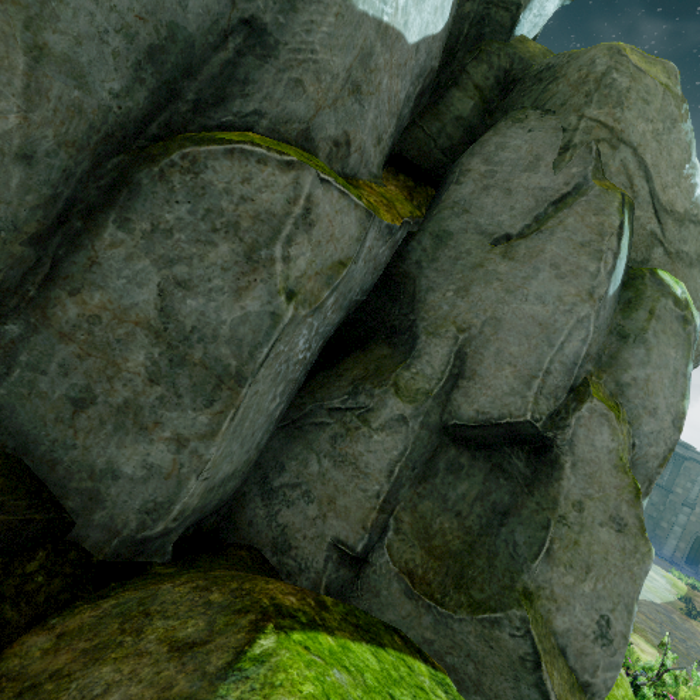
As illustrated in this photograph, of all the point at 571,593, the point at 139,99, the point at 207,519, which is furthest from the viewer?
the point at 207,519

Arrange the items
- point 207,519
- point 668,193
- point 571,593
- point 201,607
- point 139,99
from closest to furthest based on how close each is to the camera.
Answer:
point 201,607 < point 139,99 < point 571,593 < point 207,519 < point 668,193

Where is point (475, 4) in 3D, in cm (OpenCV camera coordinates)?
(203, -559, 671)

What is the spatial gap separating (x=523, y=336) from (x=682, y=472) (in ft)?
164

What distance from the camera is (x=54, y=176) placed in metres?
3.11

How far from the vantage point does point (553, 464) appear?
4.44 meters

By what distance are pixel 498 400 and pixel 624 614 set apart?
2124mm

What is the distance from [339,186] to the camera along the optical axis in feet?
13.2

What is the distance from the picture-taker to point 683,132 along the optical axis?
5.40m

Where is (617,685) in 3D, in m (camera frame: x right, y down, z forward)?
(2.85, 3.53, 4.93)

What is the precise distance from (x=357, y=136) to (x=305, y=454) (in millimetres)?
3577

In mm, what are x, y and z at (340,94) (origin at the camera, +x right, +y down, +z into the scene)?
(-87, -2639, 4465)

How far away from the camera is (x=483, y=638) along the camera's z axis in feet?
13.4

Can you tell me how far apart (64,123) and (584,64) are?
6.02 m

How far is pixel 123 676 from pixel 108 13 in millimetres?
3884

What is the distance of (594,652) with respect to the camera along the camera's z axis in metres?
4.03

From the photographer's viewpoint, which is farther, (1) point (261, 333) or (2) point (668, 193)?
(2) point (668, 193)

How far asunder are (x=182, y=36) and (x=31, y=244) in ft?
6.21

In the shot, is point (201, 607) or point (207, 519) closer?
point (201, 607)

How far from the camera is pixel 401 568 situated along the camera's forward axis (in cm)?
455

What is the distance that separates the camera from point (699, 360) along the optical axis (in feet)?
20.1

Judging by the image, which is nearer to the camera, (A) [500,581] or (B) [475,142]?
(A) [500,581]

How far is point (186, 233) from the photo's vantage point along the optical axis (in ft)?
11.8
